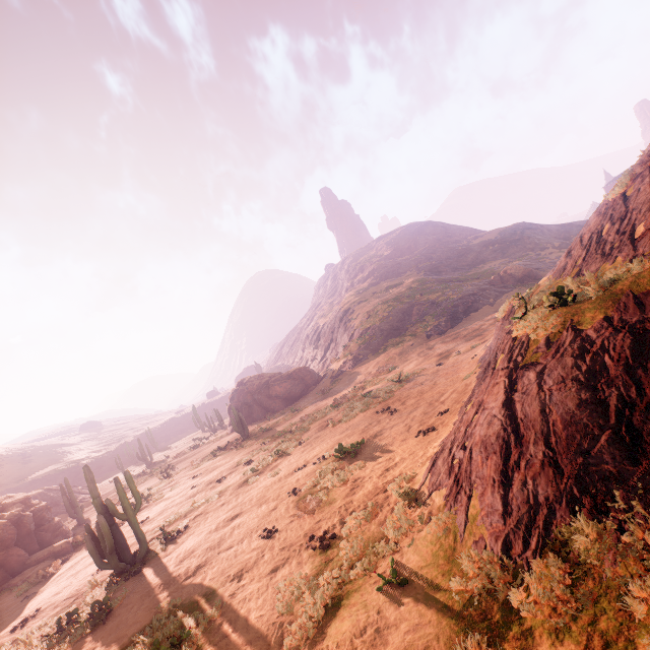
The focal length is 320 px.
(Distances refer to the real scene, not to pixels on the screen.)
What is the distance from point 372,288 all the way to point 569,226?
40562mm

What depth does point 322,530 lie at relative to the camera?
26.0ft

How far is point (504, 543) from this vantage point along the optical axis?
4941 millimetres

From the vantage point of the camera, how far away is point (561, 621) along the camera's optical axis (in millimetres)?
3758

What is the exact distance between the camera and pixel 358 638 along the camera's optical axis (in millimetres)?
4793

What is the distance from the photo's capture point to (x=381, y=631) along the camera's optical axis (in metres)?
4.73

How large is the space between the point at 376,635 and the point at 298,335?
74.1 m

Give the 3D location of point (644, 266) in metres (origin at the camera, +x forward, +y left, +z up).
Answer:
(5.66, -5.57, 1.02)

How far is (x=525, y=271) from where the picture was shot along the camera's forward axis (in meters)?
39.5

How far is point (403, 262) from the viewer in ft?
220

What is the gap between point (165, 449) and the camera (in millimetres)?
56281

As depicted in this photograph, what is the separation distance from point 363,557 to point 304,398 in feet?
94.2

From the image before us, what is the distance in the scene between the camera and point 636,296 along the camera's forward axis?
5.32 m

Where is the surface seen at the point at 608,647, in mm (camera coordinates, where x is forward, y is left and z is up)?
(3340, -2917, -3314)

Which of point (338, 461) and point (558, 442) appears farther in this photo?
point (338, 461)

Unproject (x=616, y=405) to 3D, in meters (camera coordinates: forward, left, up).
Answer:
(4.73, -4.25, -1.18)

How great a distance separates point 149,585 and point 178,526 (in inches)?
140

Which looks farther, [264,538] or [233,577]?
[264,538]

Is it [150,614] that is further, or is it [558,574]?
[150,614]

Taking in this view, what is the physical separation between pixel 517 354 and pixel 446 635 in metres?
4.94

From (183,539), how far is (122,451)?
207 feet

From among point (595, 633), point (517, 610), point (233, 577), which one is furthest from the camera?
point (233, 577)

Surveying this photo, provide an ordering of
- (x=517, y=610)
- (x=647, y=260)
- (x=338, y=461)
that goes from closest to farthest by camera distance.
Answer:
(x=517, y=610) < (x=647, y=260) < (x=338, y=461)
